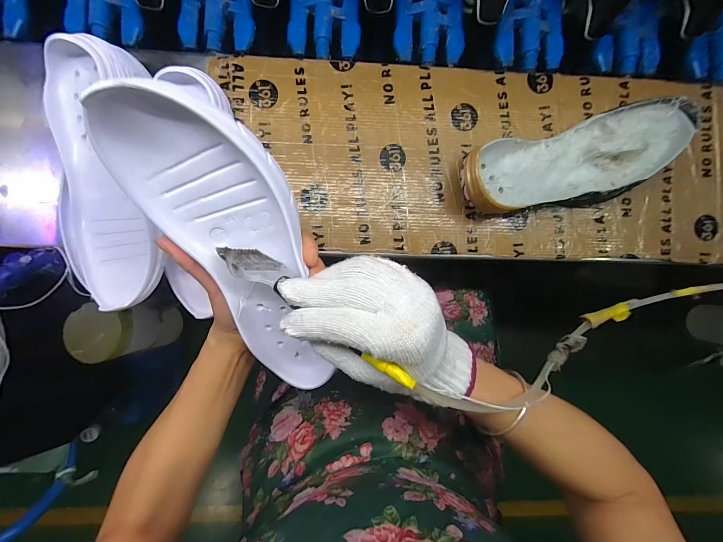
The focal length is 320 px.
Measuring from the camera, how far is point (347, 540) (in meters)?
0.202

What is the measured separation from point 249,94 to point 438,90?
22.8cm

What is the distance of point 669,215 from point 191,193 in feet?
1.832

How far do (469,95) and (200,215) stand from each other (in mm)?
346

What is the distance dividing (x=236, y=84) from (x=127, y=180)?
0.752ft

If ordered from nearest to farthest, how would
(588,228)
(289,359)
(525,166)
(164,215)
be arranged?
(164,215) → (289,359) → (525,166) → (588,228)

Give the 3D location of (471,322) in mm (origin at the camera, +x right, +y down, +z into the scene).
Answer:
(185, 87, 544)

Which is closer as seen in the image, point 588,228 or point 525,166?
point 525,166

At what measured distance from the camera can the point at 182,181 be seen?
228 mm

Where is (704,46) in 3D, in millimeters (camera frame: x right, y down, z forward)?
(485, -317, 456)

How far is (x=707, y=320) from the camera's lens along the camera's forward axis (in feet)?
1.866

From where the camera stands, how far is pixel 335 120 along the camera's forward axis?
15.35 inches

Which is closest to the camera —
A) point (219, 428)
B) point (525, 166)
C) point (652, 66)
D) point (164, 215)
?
point (164, 215)

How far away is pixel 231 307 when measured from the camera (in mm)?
267

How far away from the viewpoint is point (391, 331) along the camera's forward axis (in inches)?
7.67

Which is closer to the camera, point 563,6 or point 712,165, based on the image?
point 712,165

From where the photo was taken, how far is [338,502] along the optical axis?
23.4 centimetres

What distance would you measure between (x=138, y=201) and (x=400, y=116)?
300 millimetres

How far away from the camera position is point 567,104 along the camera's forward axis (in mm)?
406

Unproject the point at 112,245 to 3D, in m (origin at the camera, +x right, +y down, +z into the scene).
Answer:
(-0.266, -0.028, 0.346)

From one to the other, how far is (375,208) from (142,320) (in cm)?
34.3

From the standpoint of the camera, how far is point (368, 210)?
396 mm

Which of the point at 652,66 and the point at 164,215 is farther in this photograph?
the point at 652,66
